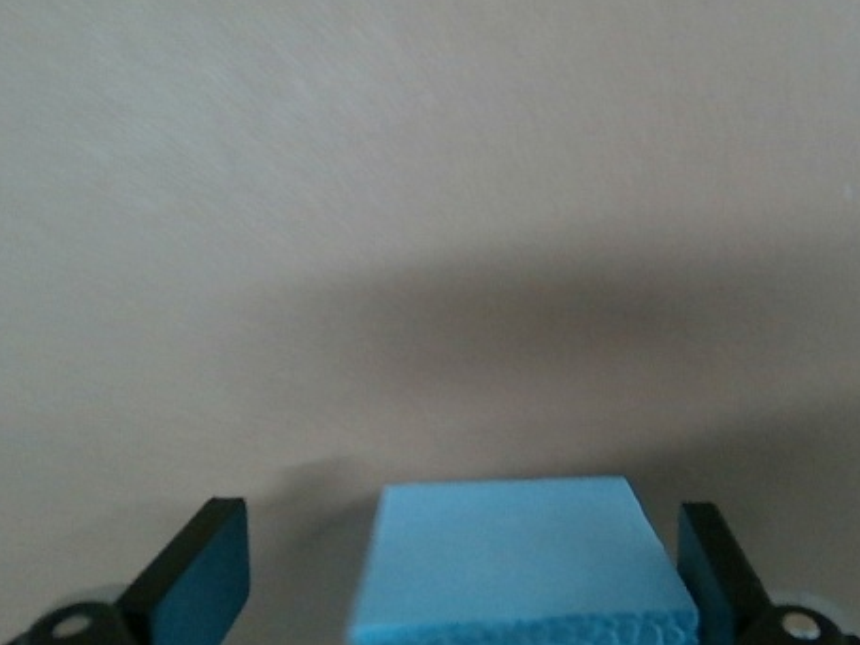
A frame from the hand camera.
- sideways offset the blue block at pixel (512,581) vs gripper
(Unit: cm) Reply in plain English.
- Centering the tool tip on the blue block at pixel (512,581) calls for a sideways translation of 1.1 cm right.
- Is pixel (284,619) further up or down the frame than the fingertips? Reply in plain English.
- Pixel (284,619) is further down in the frame.
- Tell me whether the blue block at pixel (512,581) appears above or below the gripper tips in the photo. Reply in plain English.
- The blue block at pixel (512,581) appears below the gripper tips in the photo.
